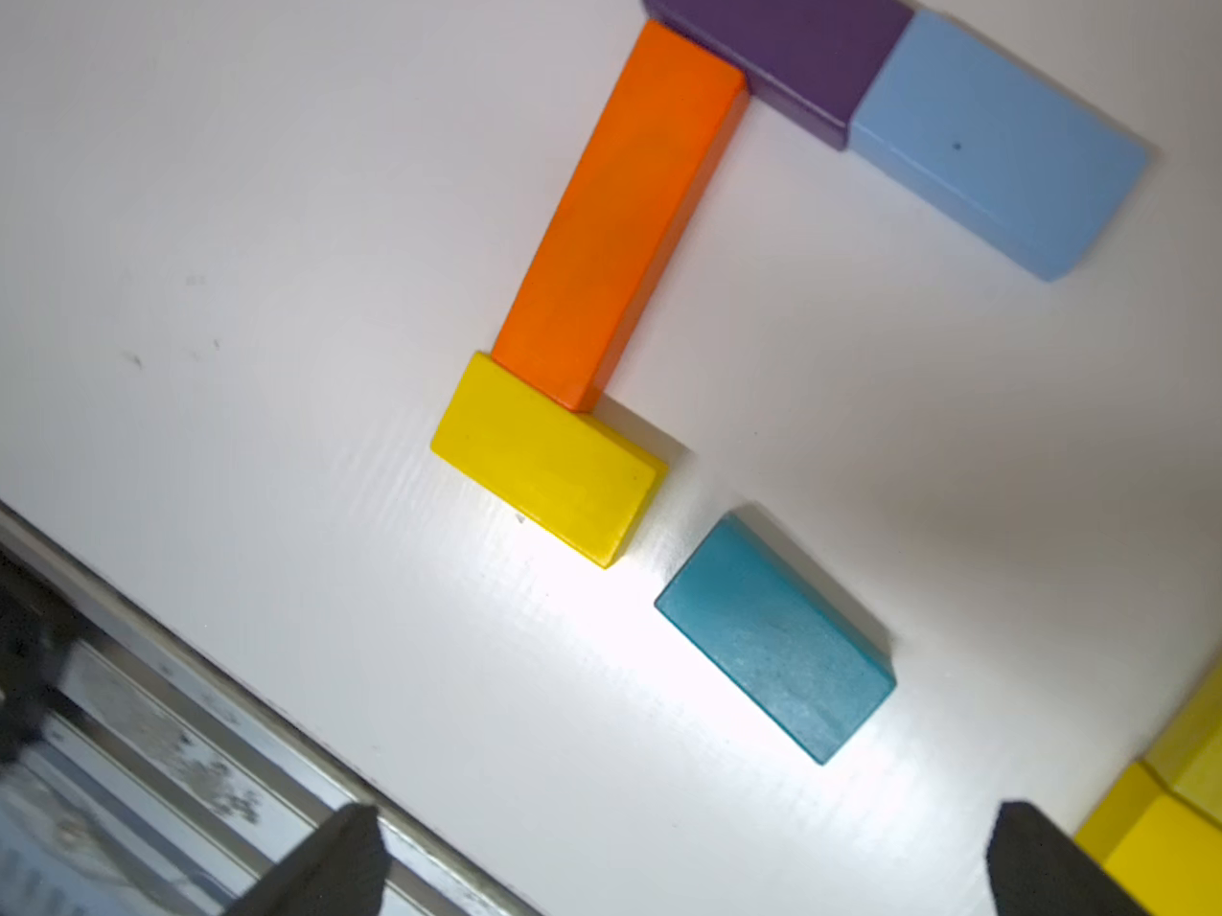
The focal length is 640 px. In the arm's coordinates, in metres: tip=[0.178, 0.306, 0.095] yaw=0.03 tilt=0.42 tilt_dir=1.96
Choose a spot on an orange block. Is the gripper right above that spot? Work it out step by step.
Orange block: pixel (618, 216)
Going straight down, the gripper lands at: (721, 671)
Gap right in the image ≈ -0.029 m
Gap up in the image ≈ 0.111 m
Image right, in the arm's axes = (cos(yaw), sin(yaw)) = (cos(0.03), sin(0.03)) = (1.000, 0.030)
Image up, in the arm's axes = (-sin(yaw), cos(yaw)) = (-0.030, 1.000)
Move = gap right · image right + gap up · image up = -0.029 · (1.000, 0.030) + 0.111 · (-0.030, 1.000) = (-0.032, 0.110) m
New position = tip + move = (0.178, 0.306) + (-0.032, 0.110) = (0.146, 0.416) m
Distance to move = √((-0.032)² + 0.110²) = 0.115 m
Lined up (within 0.02 m)? 0.115 ≥ 0.02, so no
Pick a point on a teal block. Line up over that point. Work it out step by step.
Teal block: pixel (774, 639)
Going straight down, the gripper lands at: (721, 671)
Gap right in the image ≈ 0.013 m
Gap up in the image ≈ 0.009 m
Image right, in the arm's axes = (cos(yaw), sin(yaw)) = (cos(0.03), sin(0.03)) = (1.000, 0.030)
Image up, in the arm's axes = (-sin(yaw), cos(yaw)) = (-0.030, 1.000)
Move = gap right · image right + gap up · image up = 0.013 · (1.000, 0.030) + 0.009 · (-0.030, 1.000) = (0.013, 0.009) m
New position = tip + move = (0.178, 0.306) + (0.013, 0.009) = (0.191, 0.315) m
Distance to move = √(0.013² + 0.009²) = 0.016 m
Already lined up (within 0.02 m)? 0.016 < 0.02, so yes
